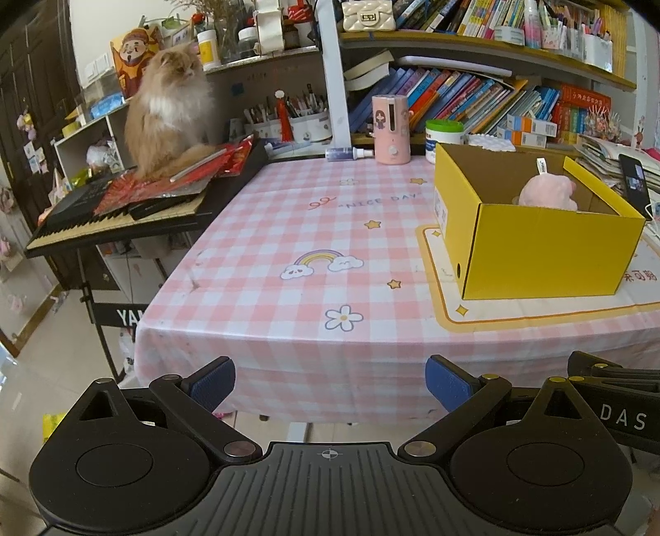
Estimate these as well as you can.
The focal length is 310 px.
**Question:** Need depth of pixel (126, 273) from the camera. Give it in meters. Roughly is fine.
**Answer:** 1.21m

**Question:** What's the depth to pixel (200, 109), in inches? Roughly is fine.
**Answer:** 25in

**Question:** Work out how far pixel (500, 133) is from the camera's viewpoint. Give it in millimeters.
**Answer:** 678mm

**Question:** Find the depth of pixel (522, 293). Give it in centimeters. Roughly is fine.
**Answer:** 30cm

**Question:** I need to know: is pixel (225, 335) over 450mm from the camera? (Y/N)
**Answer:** N

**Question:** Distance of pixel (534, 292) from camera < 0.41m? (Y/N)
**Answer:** Y

